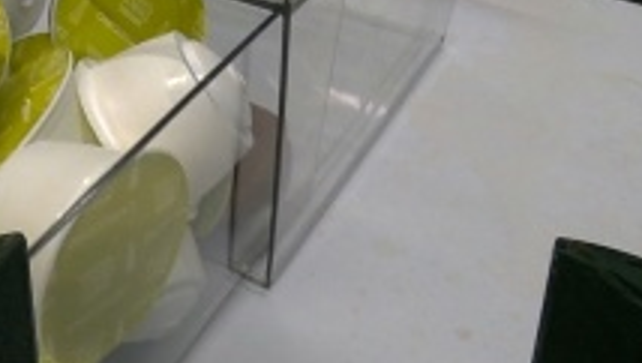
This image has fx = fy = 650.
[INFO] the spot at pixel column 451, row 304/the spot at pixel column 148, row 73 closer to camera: The spot at pixel column 148, row 73.
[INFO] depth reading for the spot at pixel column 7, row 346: 8 cm.
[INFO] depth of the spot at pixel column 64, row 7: 19 cm.
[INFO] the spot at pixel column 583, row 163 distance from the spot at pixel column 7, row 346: 27 cm.
